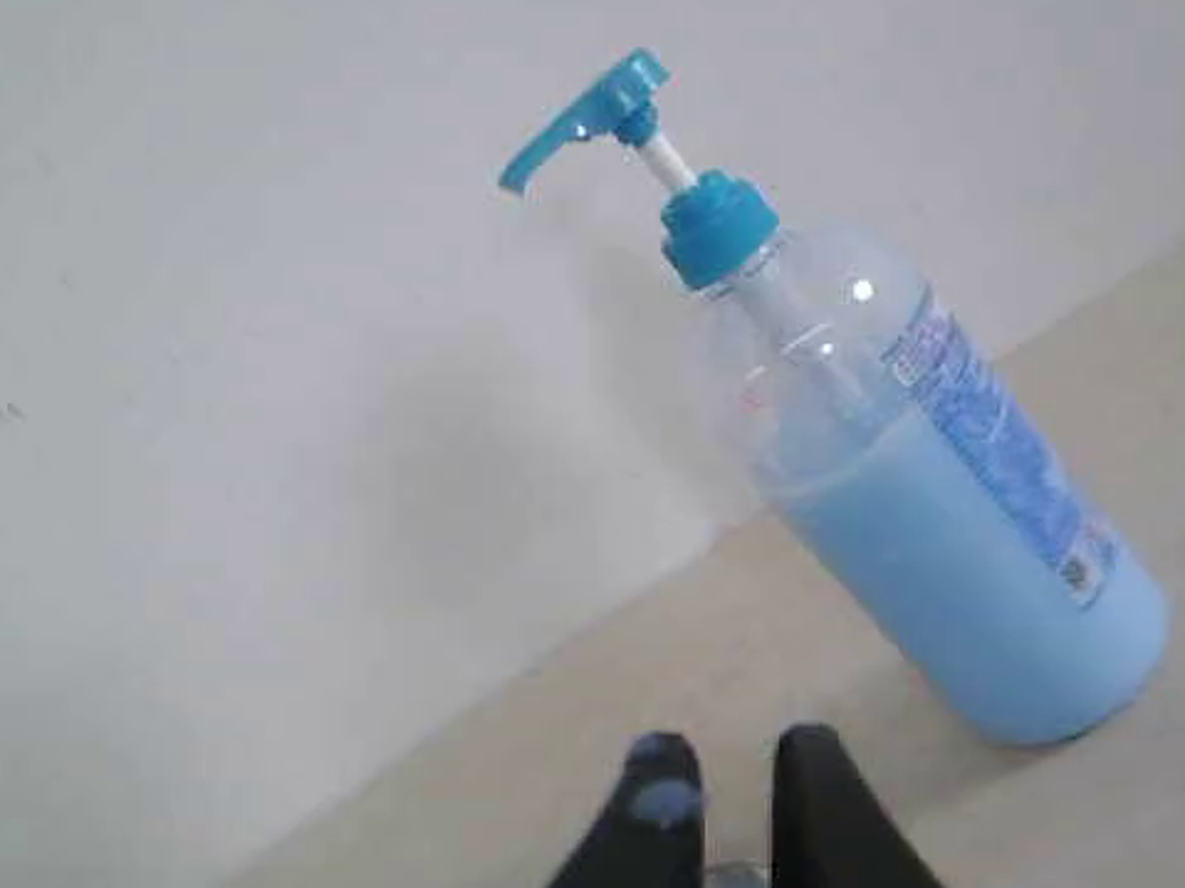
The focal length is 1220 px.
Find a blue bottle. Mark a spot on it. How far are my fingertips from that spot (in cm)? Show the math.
Where the fingertips would meet: at (731, 814), depth ~ 12.0 cm
Blue bottle: at (896, 453), depth ~ 36.0 cm
Ahead = object depth - fingertip depth = 36.0 - 12.0 = 24.0 cm
Right of the fingertips ~ 4.8 cm
Down from the fingertips ~ -4.3 cm
Straight-line distance = sqrt(ahead**2 + right**2 + down**2) = sqrt(24.0**2 + 4.8**2 + (-4.3)**2) = 24.9 cm
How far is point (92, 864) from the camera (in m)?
0.888
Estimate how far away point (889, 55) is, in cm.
58.8
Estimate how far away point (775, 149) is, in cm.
61.1
